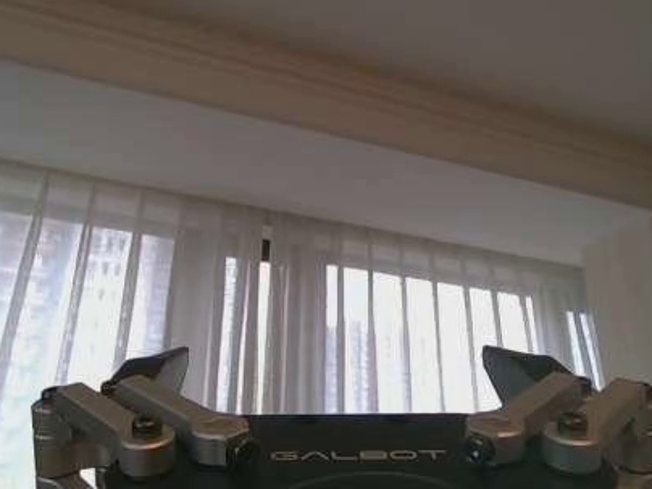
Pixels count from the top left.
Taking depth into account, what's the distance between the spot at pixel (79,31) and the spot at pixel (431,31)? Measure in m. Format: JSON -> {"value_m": 1.06}
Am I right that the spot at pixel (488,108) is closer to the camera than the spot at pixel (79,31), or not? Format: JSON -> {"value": false}
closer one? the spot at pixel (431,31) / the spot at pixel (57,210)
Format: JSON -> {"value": "spot at pixel (431,31)"}
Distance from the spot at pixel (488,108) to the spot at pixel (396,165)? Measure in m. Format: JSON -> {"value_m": 0.41}
